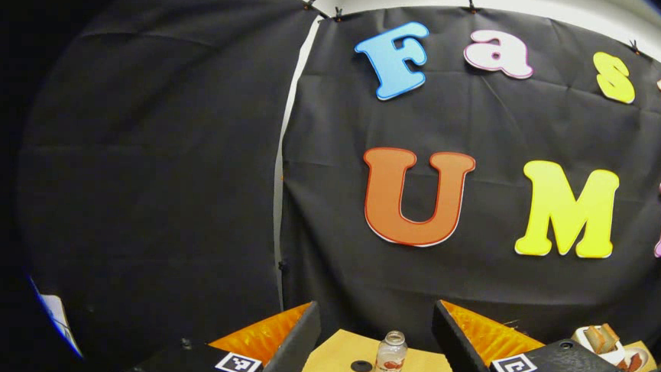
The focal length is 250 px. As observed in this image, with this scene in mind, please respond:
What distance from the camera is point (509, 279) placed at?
45.8 centimetres

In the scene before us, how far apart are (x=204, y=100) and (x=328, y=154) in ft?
1.421

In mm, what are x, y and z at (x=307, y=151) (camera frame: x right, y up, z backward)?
(-76, 123, -770)

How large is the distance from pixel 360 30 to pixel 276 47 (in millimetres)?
316

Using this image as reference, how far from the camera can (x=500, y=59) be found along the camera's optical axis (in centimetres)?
50.2

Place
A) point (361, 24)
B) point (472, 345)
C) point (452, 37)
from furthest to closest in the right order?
point (361, 24)
point (452, 37)
point (472, 345)

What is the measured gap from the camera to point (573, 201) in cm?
38.8

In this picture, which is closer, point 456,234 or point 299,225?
point 456,234

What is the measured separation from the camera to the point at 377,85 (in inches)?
27.49

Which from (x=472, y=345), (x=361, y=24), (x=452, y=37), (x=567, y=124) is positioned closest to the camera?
(x=472, y=345)

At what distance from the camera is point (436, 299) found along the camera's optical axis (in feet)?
1.794

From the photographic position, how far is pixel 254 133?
0.734 metres

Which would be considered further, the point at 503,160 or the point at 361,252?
the point at 361,252

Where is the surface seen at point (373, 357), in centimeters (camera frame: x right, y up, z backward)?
(8.1, -51.1, -48.8)

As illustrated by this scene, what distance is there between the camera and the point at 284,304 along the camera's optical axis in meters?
0.819

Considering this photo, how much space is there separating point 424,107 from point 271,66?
0.525 metres

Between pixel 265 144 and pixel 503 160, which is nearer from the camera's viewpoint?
pixel 503 160

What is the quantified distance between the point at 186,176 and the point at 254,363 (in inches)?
26.22

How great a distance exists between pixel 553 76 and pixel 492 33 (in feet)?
0.843

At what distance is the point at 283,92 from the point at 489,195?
734mm

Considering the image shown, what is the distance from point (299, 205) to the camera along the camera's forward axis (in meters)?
0.767

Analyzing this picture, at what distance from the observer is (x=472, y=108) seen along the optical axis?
552mm

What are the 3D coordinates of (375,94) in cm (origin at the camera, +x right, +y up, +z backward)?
(12.6, 32.4, -69.8)
